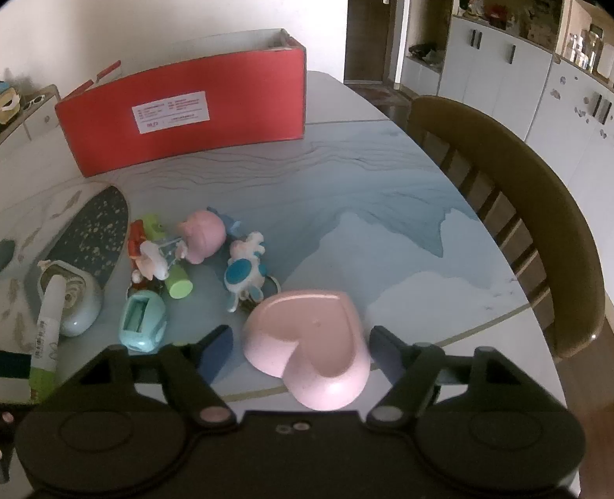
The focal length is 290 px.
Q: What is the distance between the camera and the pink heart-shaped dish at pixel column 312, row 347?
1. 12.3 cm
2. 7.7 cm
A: 1
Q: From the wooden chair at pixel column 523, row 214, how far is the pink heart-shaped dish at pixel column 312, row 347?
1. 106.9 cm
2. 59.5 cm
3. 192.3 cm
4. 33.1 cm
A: 4
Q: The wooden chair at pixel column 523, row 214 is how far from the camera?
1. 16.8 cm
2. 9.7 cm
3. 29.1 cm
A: 3
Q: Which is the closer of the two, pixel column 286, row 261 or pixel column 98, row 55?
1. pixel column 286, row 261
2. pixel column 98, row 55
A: 1
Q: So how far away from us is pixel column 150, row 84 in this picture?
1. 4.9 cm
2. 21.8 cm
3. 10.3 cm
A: 2
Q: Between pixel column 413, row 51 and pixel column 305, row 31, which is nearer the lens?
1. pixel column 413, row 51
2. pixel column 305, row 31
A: 2
